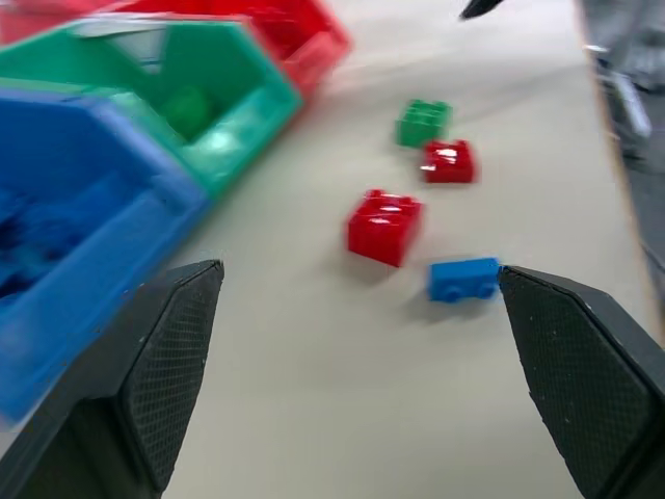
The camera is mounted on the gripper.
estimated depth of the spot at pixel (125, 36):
28.6 cm
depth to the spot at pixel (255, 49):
27.4 cm
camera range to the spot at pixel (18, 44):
25.6 cm
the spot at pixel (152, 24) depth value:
27.9 cm
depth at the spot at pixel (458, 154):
25.6 cm
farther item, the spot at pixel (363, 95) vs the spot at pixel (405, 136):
the spot at pixel (363, 95)
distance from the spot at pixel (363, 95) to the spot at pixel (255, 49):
11.4 cm
